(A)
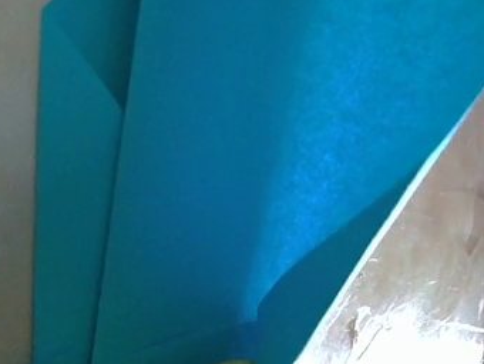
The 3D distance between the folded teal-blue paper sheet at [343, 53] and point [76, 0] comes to 3.5 centimetres.
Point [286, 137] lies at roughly 7.6 centimetres from the camera.
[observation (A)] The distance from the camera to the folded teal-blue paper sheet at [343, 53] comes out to 7.4 centimetres.
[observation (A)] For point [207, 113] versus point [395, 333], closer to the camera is point [207, 113].
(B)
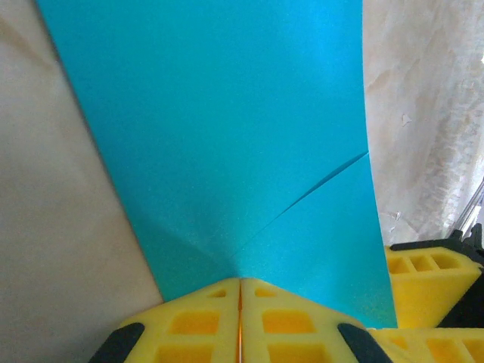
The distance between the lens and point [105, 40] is 4.9 centimetres.
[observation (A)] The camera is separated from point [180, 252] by 7.7 centimetres.
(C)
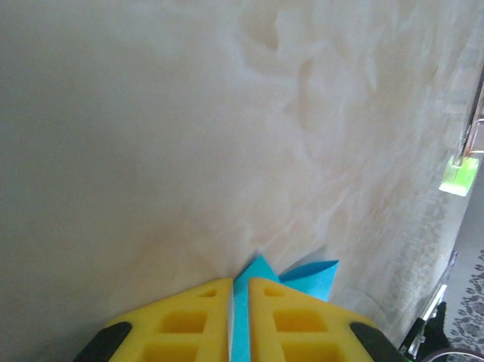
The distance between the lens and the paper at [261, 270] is 10.1 centimetres.
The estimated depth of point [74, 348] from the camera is 6.3 centimetres.
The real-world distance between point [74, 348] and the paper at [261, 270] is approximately 5.8 centimetres.
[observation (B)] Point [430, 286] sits 14.3 centimetres from the camera.
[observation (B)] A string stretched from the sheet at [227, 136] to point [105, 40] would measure 3.4 centimetres.
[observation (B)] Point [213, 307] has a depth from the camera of 7.2 centimetres.
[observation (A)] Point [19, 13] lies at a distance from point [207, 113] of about 2.6 centimetres.
